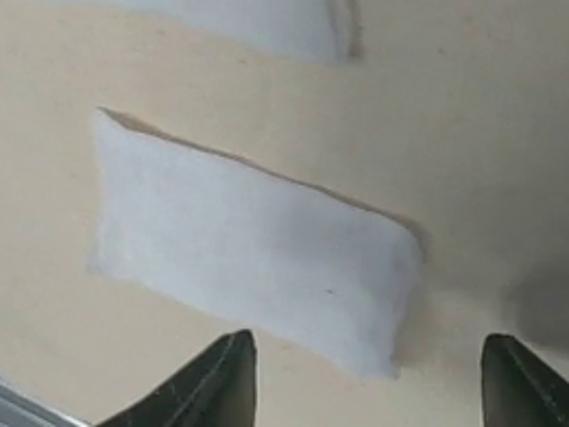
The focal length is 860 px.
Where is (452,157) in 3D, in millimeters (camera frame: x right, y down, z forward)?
(25, -8, 128)

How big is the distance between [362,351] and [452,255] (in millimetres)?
43

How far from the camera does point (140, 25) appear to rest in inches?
5.70

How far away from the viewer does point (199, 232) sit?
178 millimetres

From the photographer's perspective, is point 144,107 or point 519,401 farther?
point 144,107

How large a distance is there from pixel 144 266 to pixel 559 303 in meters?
0.101

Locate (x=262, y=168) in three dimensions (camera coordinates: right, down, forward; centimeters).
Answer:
(-0.4, -0.8, 15.4)

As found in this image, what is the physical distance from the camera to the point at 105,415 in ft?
0.941

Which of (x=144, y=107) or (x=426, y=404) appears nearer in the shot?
(x=144, y=107)

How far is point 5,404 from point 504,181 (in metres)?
0.271

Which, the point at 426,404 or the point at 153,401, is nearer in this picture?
the point at 153,401

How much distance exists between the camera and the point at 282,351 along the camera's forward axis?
0.642ft

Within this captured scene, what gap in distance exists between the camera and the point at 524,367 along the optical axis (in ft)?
0.391

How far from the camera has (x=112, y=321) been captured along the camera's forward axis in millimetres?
233

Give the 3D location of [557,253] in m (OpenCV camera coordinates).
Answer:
(0.042, 0.006, 0.130)

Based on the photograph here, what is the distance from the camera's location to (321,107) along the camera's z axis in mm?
135

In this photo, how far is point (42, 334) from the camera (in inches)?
10.48

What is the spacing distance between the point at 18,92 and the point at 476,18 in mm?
104

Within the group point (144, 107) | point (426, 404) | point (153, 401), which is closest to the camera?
point (153, 401)

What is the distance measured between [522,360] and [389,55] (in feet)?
0.157

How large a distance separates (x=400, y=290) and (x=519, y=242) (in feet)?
0.102

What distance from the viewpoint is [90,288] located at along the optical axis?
8.88 inches

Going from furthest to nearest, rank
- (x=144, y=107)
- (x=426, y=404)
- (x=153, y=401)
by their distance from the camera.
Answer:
(x=426, y=404) → (x=144, y=107) → (x=153, y=401)
